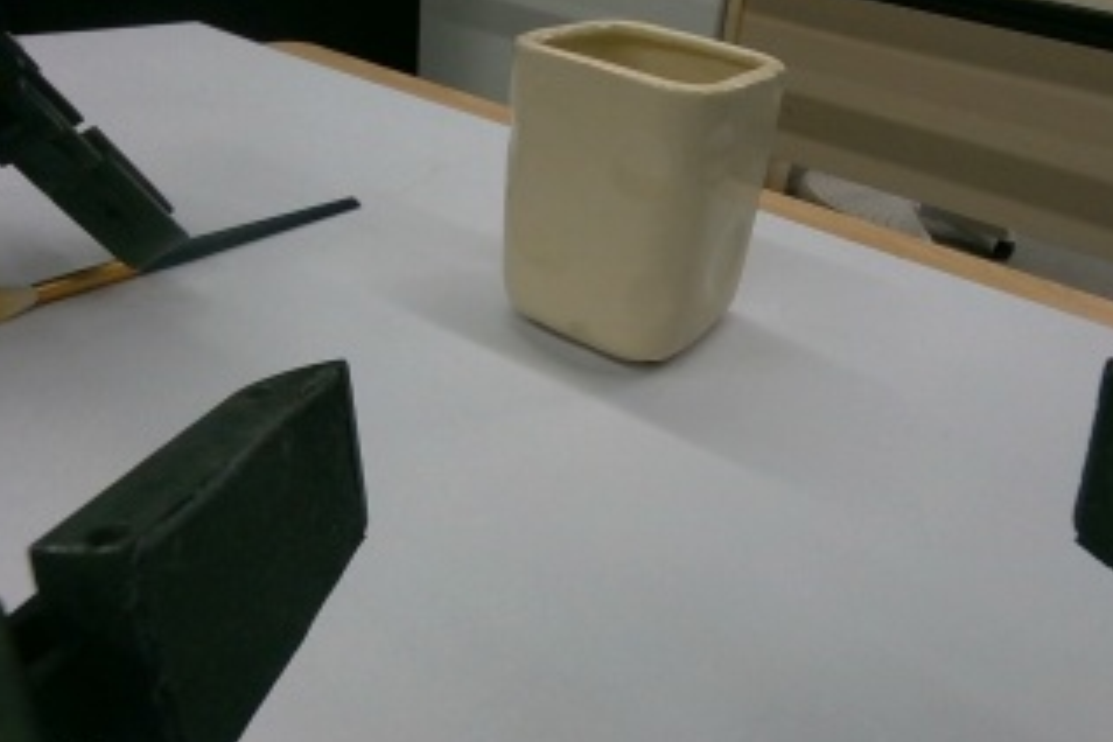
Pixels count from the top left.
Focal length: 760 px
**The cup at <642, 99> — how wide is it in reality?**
9.1 cm

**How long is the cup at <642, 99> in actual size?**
13.1 cm

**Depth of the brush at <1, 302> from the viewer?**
25.8 cm

